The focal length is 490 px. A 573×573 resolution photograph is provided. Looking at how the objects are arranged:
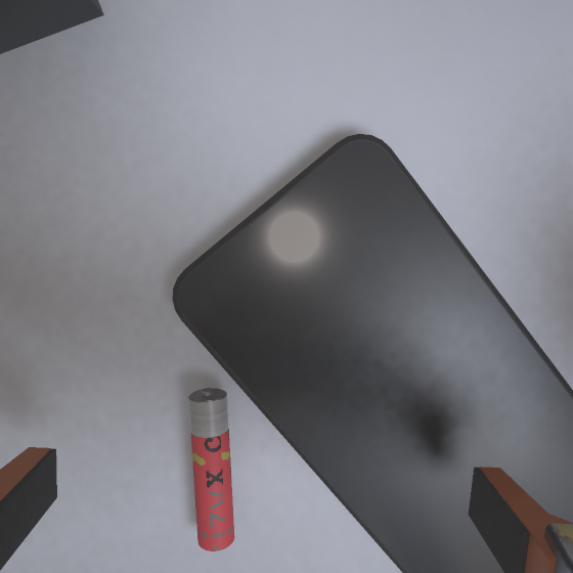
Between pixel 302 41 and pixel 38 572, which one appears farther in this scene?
pixel 38 572

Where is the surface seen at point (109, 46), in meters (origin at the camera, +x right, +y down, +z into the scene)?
(-0.045, -0.061, 0.125)

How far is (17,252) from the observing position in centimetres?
13.2

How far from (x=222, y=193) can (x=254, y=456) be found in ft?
0.249

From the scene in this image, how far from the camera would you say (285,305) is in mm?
128

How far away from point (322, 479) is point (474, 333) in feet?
0.190

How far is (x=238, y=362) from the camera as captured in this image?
0.426 ft

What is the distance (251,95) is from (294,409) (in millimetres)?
84

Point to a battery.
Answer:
[212,468]

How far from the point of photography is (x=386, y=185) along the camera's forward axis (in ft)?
0.406

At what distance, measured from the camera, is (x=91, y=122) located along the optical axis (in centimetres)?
12.7

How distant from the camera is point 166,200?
13.1cm

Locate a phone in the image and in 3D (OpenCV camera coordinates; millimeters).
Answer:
[383, 355], at (26, 18, 131)

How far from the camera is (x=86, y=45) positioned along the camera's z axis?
0.124 metres

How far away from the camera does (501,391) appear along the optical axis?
13.3 cm

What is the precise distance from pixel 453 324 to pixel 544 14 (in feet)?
0.273

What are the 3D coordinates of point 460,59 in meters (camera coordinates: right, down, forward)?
(0.045, -0.059, 0.127)
